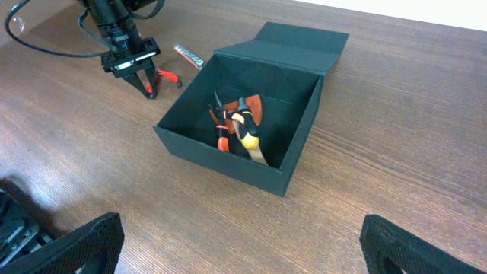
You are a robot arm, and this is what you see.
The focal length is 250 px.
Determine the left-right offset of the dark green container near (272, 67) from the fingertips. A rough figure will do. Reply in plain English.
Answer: Just about 50 mm to the right.
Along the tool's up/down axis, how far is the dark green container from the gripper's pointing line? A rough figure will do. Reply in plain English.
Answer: About 4 mm up.
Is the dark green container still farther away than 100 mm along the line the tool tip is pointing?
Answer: yes
